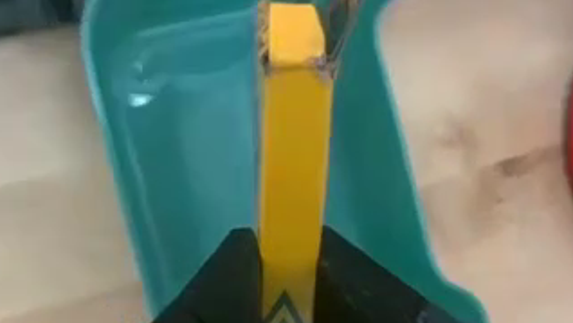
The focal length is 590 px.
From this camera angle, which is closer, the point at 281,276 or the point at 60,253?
the point at 281,276

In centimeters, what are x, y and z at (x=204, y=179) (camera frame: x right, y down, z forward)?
(-3.1, 0.7, 21.6)

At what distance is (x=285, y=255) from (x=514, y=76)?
22.8cm

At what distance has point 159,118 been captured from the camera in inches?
8.26

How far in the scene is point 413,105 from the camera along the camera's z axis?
261mm

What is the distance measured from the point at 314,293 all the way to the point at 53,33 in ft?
0.514

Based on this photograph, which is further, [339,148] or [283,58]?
[339,148]

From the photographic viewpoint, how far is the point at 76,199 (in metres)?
0.202

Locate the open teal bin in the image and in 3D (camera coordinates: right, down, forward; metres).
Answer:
(191, 129), at (-0.035, -0.012, 0.215)

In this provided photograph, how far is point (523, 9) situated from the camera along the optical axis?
0.286 m

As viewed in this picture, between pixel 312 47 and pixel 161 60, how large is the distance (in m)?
0.135

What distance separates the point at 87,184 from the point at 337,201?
0.315ft

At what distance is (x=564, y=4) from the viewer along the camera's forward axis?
0.972ft

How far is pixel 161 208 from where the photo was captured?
0.686 feet

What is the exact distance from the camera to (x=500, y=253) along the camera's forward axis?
276 millimetres

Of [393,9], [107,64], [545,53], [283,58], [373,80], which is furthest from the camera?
[545,53]

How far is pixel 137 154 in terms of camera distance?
8.11 inches

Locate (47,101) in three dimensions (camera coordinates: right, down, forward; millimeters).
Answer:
(-85, -21, 200)
